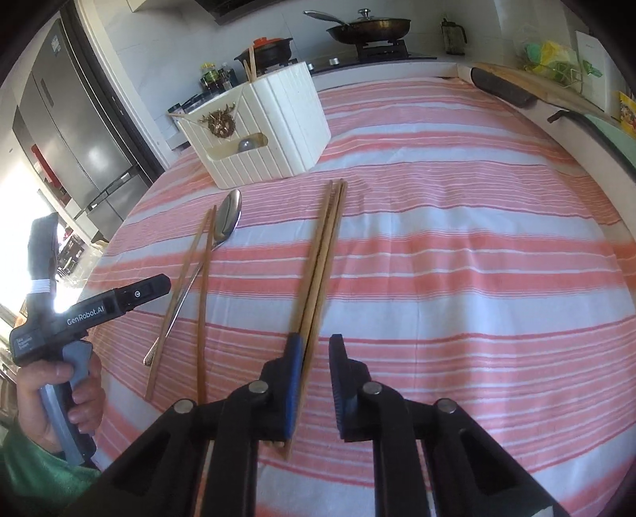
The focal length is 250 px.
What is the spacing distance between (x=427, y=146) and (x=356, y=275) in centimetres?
19.5

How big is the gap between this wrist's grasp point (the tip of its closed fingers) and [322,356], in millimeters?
15

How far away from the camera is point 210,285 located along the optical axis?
0.667 ft

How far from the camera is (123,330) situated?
21.3cm

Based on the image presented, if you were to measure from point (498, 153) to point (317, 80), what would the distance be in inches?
22.38

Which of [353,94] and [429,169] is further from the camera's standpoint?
[353,94]

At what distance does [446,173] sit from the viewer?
0.649ft

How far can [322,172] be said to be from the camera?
258mm

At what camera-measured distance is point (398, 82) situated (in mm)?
456

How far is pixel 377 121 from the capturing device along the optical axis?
1.009ft

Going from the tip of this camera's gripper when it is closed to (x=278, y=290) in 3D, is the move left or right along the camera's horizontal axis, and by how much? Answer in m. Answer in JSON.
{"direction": "left", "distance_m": 0.027}

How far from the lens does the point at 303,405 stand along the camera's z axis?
0.402ft

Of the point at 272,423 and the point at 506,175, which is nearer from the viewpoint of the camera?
the point at 272,423

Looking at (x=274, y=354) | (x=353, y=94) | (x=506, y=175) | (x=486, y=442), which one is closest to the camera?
(x=486, y=442)

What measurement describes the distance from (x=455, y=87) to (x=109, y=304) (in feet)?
2.322

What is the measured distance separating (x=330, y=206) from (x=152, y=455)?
0.214 meters

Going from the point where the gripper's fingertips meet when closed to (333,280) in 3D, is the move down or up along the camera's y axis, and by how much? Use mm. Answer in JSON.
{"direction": "up", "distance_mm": 33}

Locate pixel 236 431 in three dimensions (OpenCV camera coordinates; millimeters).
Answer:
(-22, 44, 57)

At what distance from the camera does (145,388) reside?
0.157 m

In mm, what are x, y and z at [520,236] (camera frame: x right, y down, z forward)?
(157, -29, 134)

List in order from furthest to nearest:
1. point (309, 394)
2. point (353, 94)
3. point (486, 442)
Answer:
point (353, 94), point (309, 394), point (486, 442)

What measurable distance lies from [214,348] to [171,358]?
0.049 meters

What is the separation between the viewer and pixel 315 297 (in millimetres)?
164

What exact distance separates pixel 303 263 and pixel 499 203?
0.582ft

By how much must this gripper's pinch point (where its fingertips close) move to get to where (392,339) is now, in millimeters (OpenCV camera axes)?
(43, 0, 2)

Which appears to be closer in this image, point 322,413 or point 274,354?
point 322,413

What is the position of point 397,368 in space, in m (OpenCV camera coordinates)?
(0.045, 0.051, 0.120)
